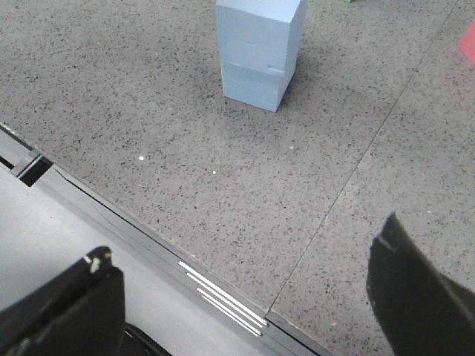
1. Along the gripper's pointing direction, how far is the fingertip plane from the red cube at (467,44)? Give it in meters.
0.331 meters from the fingertips.
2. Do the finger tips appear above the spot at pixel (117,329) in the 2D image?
Yes.
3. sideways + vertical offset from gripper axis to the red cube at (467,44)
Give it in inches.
Move the gripper 9.9 inches right and 2.3 inches up.
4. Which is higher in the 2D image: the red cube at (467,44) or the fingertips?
In the 2D image, the red cube at (467,44) appears higher than the fingertips.
